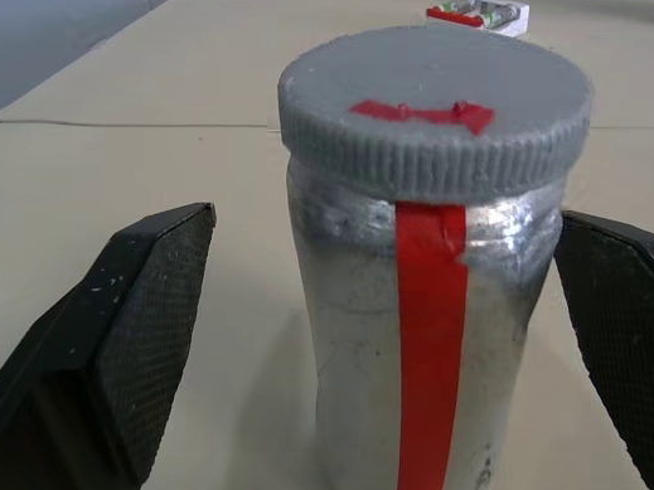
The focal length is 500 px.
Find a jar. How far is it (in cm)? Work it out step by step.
Location: (424, 316)
Opposite edges: (299, 259), (550, 259)
Size in the image = 550 − 299 = 251 px
True size ≈ 3.7 cm
Distance = focal length × true size / size in the image = 500 × 3.7 / 251 = 7.4 cm
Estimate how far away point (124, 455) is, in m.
0.06
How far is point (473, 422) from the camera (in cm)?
8.3
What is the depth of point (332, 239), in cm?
6.8
